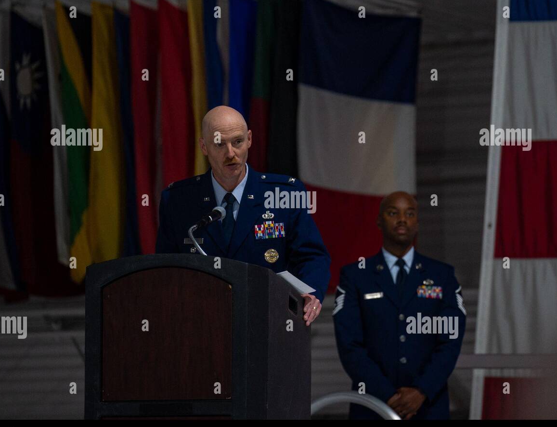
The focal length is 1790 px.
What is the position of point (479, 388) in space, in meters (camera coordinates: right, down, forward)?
(1.01, 0.88, 9.01)

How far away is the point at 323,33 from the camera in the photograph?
10.6 m

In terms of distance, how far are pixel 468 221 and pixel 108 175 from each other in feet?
7.69

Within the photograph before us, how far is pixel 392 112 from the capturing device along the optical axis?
10702 mm

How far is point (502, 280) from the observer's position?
9077 mm

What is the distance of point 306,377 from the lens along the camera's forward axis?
463 centimetres

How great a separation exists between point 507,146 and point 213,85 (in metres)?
2.06

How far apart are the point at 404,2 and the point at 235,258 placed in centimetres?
656

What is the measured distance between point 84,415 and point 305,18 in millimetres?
6951

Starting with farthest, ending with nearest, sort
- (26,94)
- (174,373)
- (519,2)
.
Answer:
(26,94)
(519,2)
(174,373)

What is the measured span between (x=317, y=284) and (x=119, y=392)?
49.6 inches

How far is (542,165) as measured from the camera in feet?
30.3

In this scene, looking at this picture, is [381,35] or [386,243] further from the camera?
[381,35]

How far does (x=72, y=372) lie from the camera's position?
1154cm

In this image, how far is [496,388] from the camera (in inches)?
348

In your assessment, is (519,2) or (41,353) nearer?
(519,2)

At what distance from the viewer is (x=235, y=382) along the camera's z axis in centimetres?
364

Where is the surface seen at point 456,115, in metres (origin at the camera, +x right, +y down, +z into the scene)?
(1.15, -0.63, 11.61)

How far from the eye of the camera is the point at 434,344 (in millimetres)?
7337

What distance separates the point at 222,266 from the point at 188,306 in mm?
109

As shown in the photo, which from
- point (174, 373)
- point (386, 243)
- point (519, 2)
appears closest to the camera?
point (174, 373)

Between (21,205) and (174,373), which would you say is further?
(21,205)

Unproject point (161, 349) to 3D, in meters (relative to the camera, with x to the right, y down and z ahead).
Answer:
(-0.24, 0.28, 3.72)
